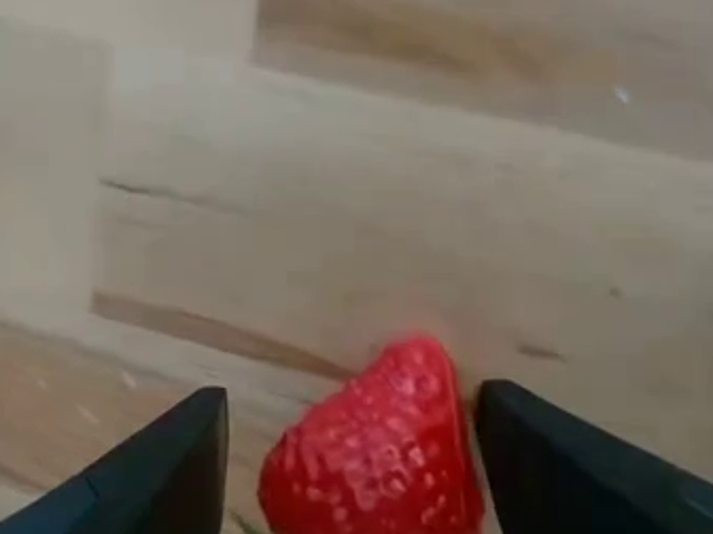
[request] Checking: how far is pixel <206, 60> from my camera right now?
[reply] I'd say 9.6 centimetres.
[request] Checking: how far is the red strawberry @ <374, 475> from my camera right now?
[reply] I'd say 9.3 centimetres.
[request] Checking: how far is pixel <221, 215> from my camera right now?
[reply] I'd say 10.3 centimetres.
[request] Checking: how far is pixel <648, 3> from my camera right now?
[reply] I'd say 8.9 centimetres.
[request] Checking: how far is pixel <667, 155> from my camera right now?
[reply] I'd say 9.4 centimetres.
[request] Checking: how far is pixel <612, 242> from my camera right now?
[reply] I'd say 9.9 centimetres.
